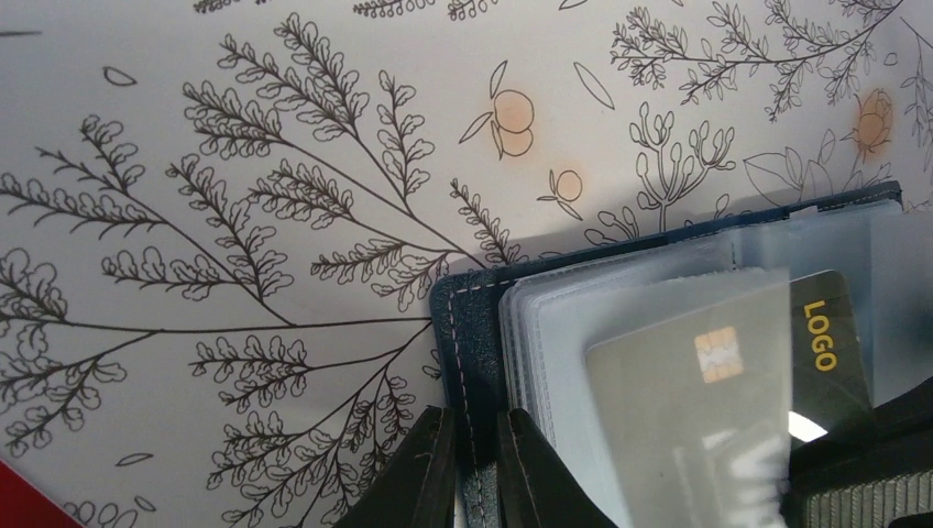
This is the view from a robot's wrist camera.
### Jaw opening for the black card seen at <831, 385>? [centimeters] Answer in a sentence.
For the black card seen at <831, 385>, the width is 1.3 centimeters.

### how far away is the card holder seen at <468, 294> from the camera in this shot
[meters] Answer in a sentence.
Relative to the camera, the card holder seen at <468, 294> sits at a depth of 0.096 meters.

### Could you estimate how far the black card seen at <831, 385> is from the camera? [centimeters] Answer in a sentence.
The distance between the lens and the black card seen at <831, 385> is 9.8 centimeters.

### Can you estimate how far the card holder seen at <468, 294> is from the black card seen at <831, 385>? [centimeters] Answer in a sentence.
The Euclidean distance from the black card seen at <831, 385> to the card holder seen at <468, 294> measures 7.8 centimeters.

